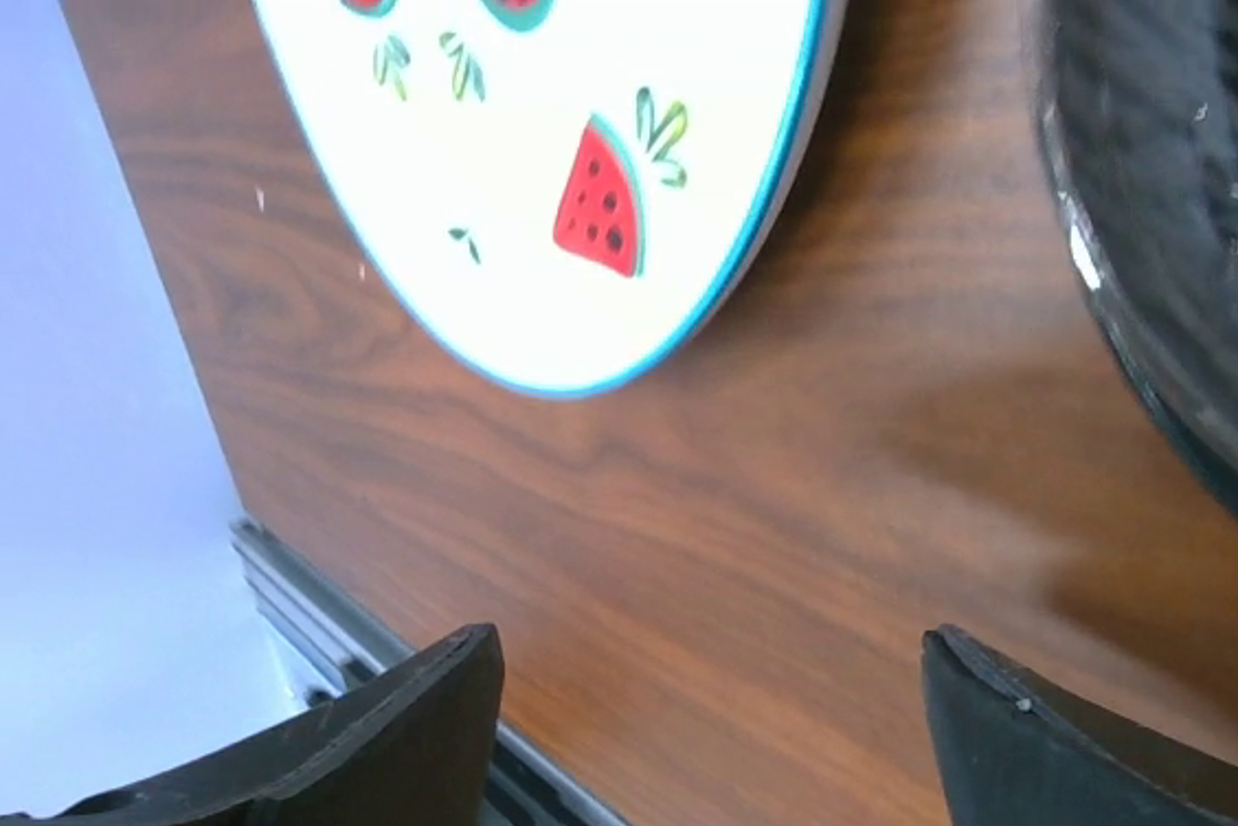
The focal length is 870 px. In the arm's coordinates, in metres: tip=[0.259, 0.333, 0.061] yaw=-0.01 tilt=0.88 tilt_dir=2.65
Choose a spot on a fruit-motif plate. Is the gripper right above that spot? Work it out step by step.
Fruit-motif plate: pixel (558, 172)
Where the gripper would land: (886, 544)
Gap right in the picture ≈ -0.091 m
Gap up in the picture ≈ 0.065 m
Picture right, in the arm's axes = (cos(yaw), sin(yaw)) = (cos(-0.01), sin(-0.01)) = (1.000, -0.010)
Picture up, in the arm's axes = (-sin(yaw), cos(yaw)) = (0.010, 1.000)
Move = gap right × picture right + gap up × picture up = -0.091 × (1.000, -0.010) + 0.065 × (0.010, 1.000) = (-0.090, 0.066) m
New position = tip + move = (0.259, 0.333) + (-0.090, 0.066) = (0.169, 0.399) m
Length of the move = √((-0.090)² + 0.066²) = 0.112 m
Lined up (within 0.02 m)? 0.112 ≥ 0.02, so no
